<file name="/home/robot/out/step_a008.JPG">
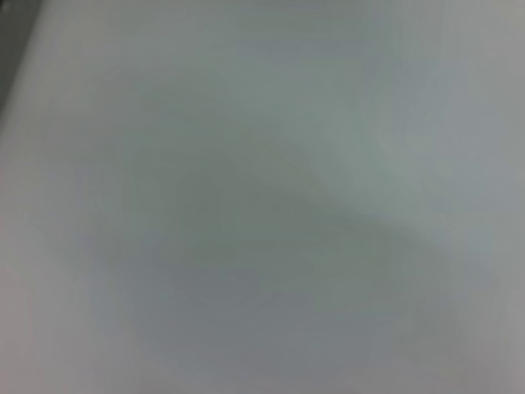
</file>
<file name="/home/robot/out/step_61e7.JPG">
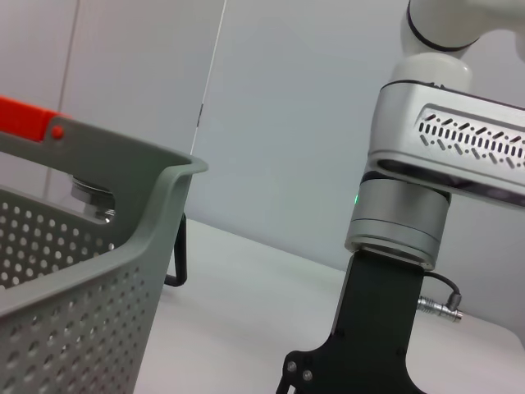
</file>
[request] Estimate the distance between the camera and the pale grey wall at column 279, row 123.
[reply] 0.861 m
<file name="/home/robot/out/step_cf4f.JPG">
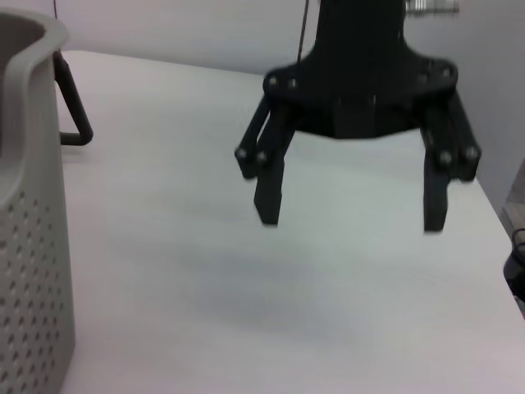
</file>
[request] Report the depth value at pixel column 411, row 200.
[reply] 0.503 m
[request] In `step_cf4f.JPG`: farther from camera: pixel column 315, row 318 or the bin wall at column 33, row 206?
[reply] pixel column 315, row 318
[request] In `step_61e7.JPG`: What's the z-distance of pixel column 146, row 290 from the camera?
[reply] 0.268 m
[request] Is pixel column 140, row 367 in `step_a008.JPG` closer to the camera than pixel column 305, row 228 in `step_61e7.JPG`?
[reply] yes
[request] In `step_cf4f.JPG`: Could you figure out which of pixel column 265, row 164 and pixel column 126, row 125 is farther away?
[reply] pixel column 126, row 125
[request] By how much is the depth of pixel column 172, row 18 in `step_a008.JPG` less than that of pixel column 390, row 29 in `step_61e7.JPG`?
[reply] 0.592 m
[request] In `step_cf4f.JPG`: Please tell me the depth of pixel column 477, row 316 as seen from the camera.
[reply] 0.369 m
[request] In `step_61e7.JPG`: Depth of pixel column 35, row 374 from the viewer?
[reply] 0.189 m
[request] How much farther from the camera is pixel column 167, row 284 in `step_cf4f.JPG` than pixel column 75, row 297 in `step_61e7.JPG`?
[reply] 0.166 m
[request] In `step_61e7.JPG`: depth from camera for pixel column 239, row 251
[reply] 0.796 m
